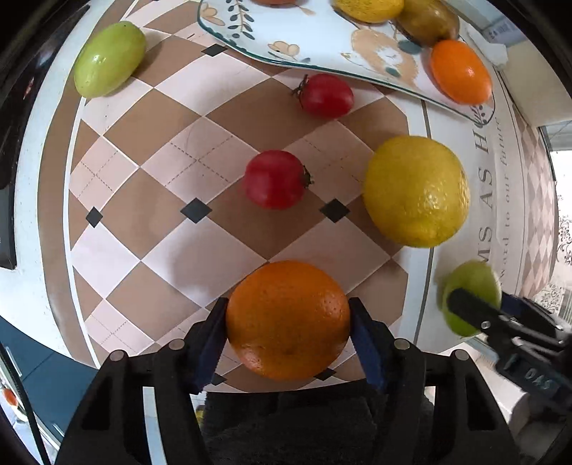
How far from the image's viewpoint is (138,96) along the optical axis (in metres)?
0.10

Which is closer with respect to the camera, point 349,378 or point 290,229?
point 290,229

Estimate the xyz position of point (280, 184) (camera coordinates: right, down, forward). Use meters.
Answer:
(-0.003, -0.027, 0.101)

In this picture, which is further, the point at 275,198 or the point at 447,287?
the point at 447,287

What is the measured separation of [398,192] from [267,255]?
80 millimetres

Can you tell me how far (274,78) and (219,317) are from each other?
0.476 ft

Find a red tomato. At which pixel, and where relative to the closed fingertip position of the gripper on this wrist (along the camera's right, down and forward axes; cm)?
(275, 178), offset (-0.5, -6.5, -3.1)

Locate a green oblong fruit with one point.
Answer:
(108, 59)

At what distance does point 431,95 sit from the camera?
11.6 cm

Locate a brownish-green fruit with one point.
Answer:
(427,21)

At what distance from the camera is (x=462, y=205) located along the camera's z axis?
7.7 cm

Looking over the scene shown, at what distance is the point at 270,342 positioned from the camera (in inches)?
3.32

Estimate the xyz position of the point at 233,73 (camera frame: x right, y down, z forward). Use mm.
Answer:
(-36, -112, 110)

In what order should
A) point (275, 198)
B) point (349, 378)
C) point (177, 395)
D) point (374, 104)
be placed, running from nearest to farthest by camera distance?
point (177, 395), point (275, 198), point (374, 104), point (349, 378)

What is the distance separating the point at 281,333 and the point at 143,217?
107 mm

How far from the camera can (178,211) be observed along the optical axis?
0.389 feet

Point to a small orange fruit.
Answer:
[461, 72]

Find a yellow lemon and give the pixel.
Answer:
(370, 9)

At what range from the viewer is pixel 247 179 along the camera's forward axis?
0.342 ft

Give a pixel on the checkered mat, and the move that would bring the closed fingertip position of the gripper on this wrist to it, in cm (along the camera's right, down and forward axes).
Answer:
(171,142), offset (-7.2, -9.7, -1.8)

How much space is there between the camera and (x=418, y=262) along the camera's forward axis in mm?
144

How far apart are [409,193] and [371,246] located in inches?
2.33

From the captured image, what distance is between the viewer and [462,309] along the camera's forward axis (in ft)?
0.36
